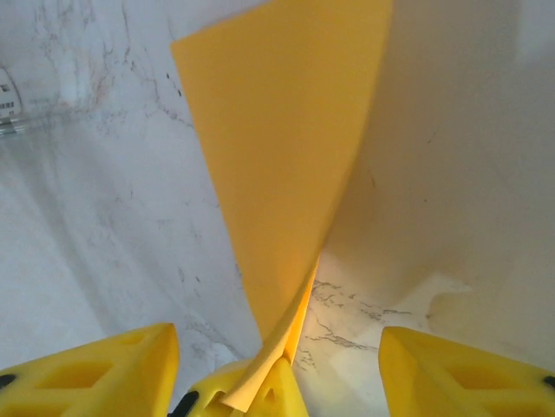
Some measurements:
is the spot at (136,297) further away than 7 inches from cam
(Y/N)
Y

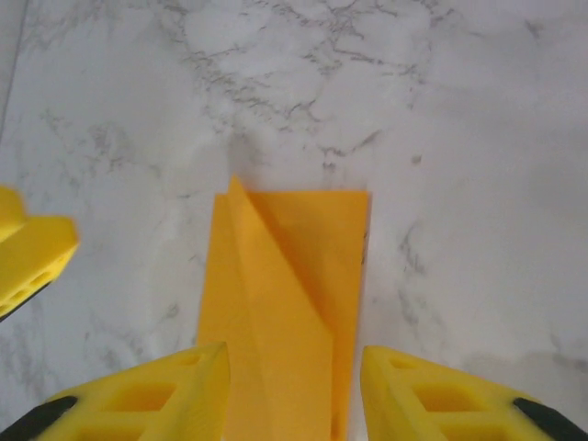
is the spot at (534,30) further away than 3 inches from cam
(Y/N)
Y

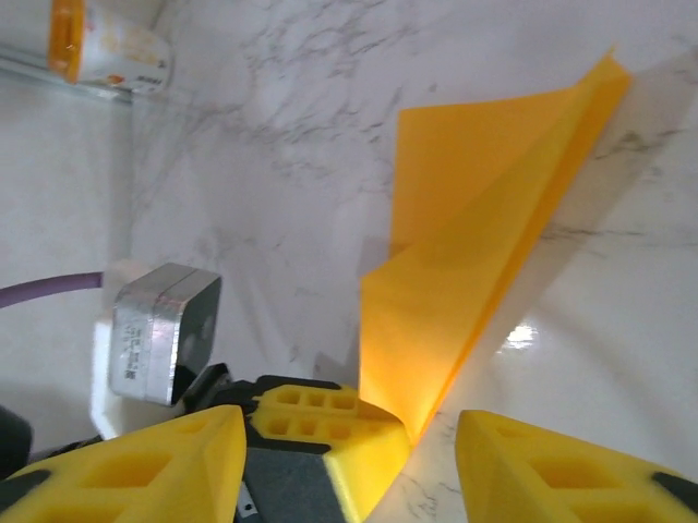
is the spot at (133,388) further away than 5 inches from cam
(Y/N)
Y

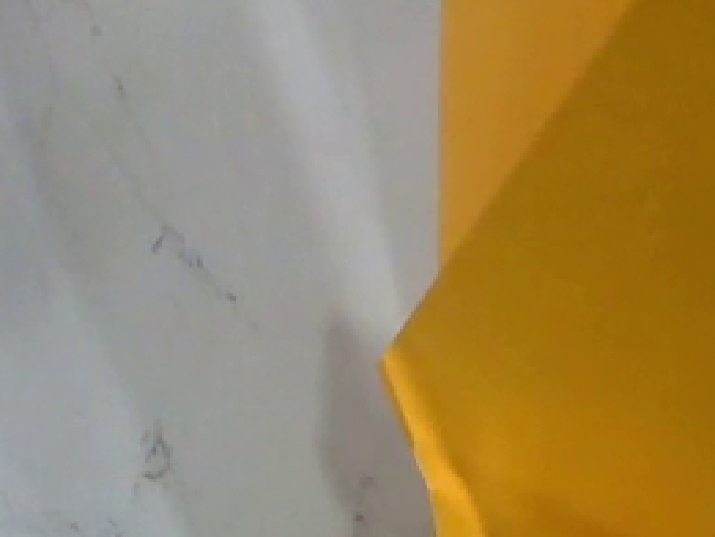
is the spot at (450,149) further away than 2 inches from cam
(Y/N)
Y

